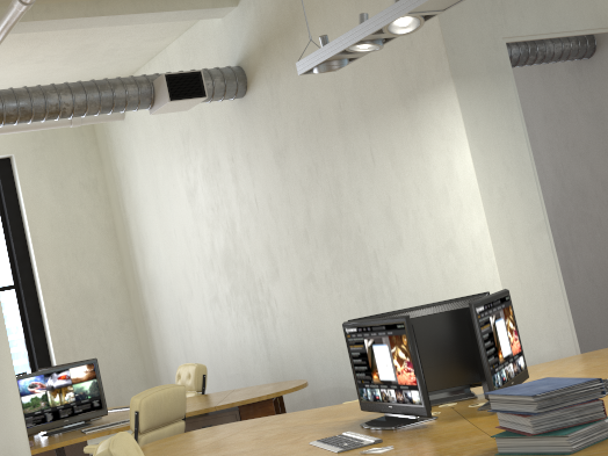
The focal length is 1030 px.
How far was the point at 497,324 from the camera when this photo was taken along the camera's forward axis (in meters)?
5.45

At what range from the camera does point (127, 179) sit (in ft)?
42.0

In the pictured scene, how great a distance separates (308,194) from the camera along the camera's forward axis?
936 cm

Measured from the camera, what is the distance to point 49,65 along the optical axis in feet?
35.8

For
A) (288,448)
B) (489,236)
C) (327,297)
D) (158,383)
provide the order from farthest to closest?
(158,383), (327,297), (489,236), (288,448)

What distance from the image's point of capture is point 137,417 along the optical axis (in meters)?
7.43

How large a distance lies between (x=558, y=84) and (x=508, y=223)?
5897 millimetres

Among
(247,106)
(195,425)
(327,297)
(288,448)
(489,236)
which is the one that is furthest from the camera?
(247,106)

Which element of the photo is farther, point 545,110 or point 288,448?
point 545,110

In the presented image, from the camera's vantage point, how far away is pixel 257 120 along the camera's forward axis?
9912 mm

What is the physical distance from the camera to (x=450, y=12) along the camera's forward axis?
764 centimetres

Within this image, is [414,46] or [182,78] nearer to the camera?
[414,46]

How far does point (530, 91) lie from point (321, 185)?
17.0 ft

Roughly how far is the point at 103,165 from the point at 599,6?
7.06 meters

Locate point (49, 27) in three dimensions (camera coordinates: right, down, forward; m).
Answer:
(-2.29, -1.81, 9.08)

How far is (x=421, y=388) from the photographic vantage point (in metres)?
5.11

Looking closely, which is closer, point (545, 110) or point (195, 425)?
point (195, 425)

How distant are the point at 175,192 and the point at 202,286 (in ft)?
3.71

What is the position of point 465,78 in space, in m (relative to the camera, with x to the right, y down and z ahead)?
(1.15, -1.08, 7.61)

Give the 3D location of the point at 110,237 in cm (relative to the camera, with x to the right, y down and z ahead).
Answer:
(-255, 12, 1334)

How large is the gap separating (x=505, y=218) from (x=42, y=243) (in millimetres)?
7095

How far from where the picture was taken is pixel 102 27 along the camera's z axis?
9486mm

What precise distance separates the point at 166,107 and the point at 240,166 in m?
1.22
